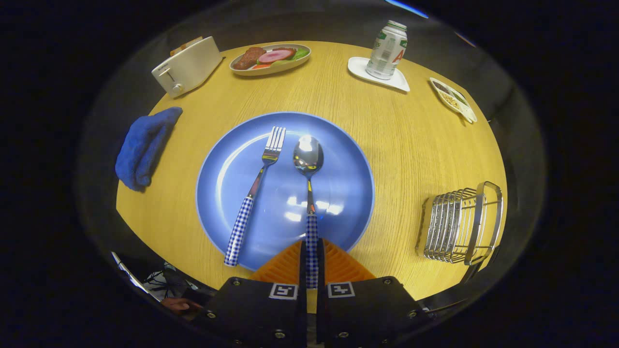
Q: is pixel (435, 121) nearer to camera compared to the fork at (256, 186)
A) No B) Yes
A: A)
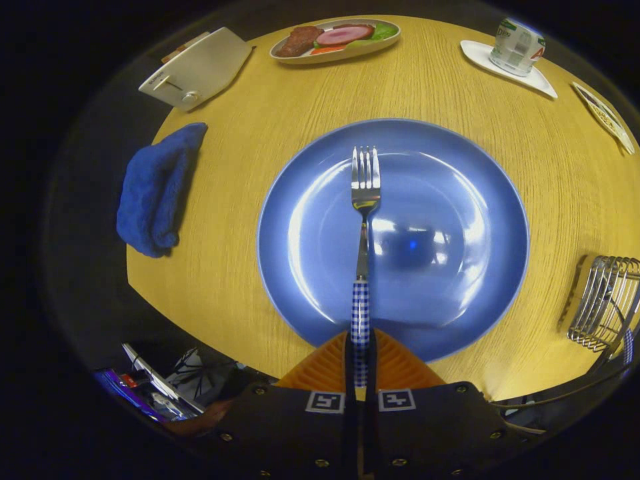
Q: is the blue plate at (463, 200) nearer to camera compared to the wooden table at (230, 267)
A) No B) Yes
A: B)
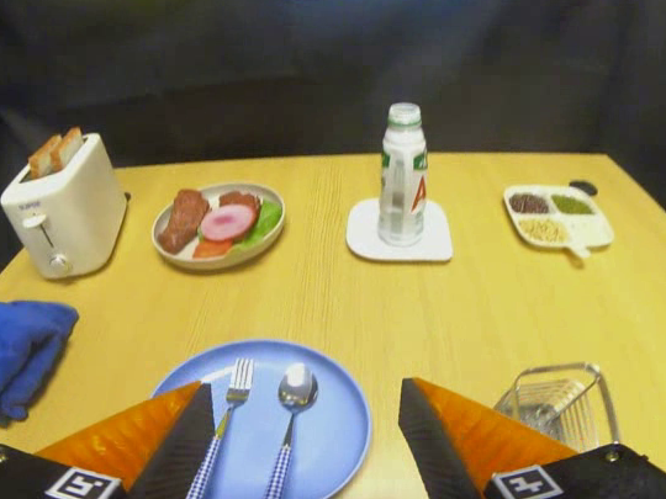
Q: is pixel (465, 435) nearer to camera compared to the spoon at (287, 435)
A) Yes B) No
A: A)
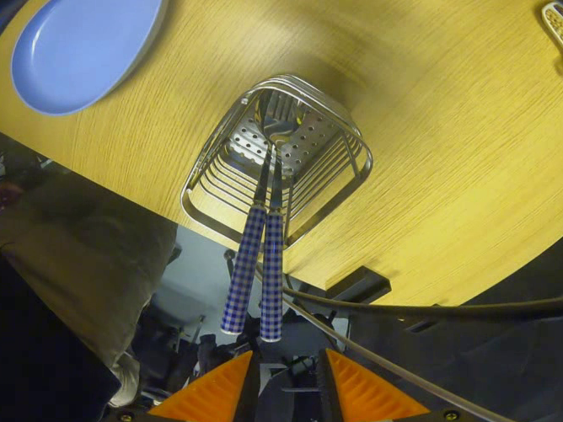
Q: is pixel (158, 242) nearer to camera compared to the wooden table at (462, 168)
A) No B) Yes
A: A)
